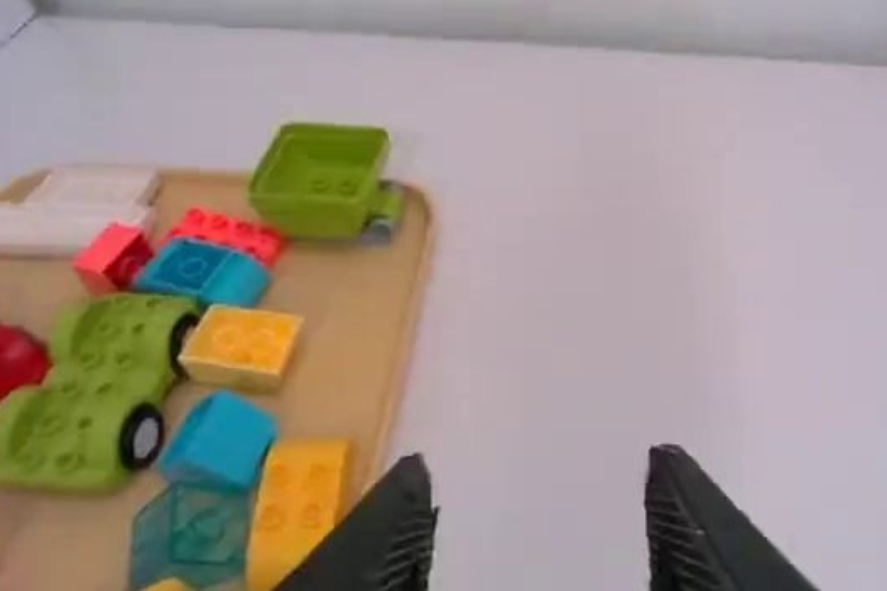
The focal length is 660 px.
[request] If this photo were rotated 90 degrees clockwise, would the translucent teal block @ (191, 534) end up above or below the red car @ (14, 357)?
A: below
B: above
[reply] A
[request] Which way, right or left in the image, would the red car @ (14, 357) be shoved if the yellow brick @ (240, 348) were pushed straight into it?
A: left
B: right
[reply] A
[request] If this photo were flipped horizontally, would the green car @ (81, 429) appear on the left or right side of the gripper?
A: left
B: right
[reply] B
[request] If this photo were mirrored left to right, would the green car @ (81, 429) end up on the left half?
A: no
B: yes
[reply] A
